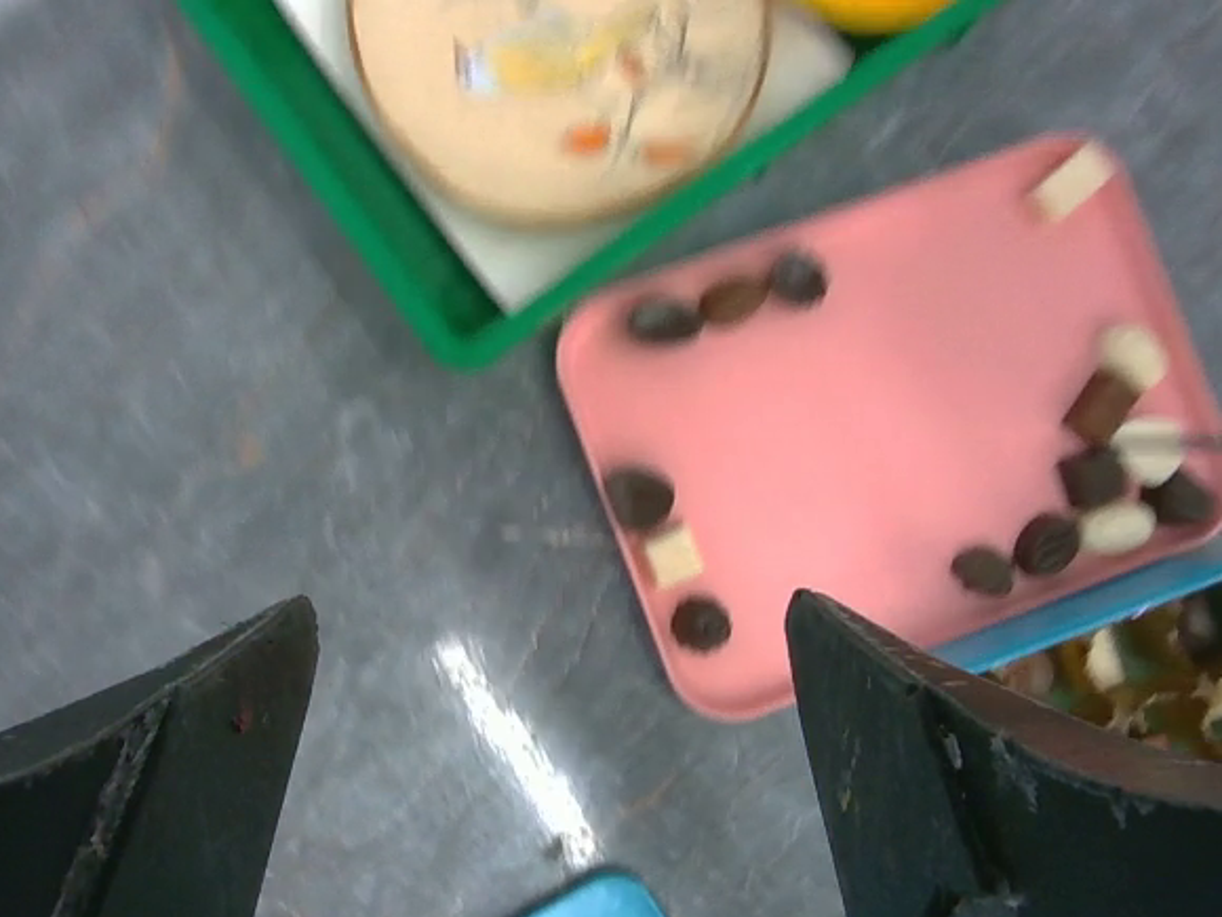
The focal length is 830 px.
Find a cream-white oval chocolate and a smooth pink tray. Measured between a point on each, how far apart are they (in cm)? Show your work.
Cream-white oval chocolate: pixel (1117, 528), depth: about 40.8 cm
Smooth pink tray: pixel (858, 437), depth: about 42.0 cm
Offset across the image: about 13.4 cm
Depth offset = 42.0 - 40.8 = 1.2 cm
Straight-line distance = sqrt(offset across the image^2 + depth offset^2) = sqrt(13.4^2 + 1.2^2) = 13.5 cm
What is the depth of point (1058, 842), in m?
0.069
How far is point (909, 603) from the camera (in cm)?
41.6
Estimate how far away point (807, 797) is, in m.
0.415
